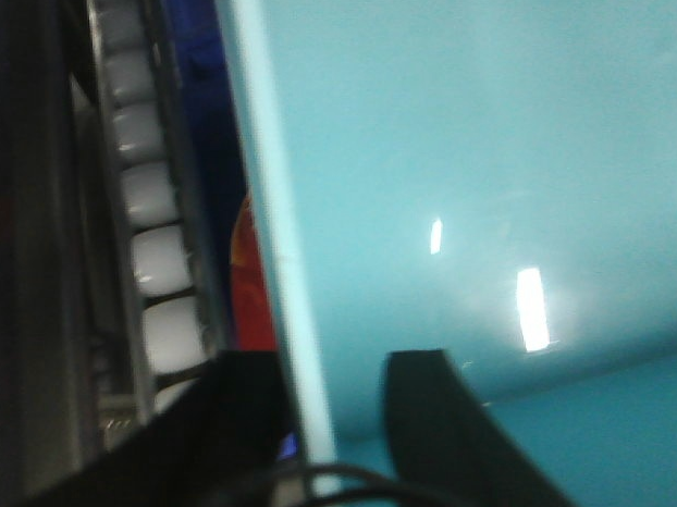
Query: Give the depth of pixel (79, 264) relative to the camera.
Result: I'd say 0.242m.
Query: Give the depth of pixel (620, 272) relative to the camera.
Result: I'd say 0.207m.
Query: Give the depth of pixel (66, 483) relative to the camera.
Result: I'd say 0.067m.
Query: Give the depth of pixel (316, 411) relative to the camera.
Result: I'd say 0.095m.
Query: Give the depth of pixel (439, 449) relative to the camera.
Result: I'd say 0.079m.
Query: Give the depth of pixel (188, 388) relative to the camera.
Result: I'd say 0.094m.
